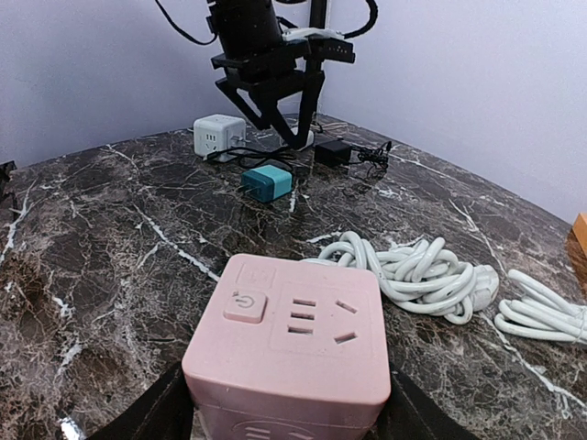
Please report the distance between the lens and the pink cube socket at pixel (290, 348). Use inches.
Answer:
3.3
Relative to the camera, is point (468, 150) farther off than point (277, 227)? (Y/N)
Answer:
Y
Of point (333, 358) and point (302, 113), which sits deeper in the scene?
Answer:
point (302, 113)
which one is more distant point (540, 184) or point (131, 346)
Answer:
point (540, 184)
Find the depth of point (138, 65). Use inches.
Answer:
19.8
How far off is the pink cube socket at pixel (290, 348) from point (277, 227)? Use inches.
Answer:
8.8
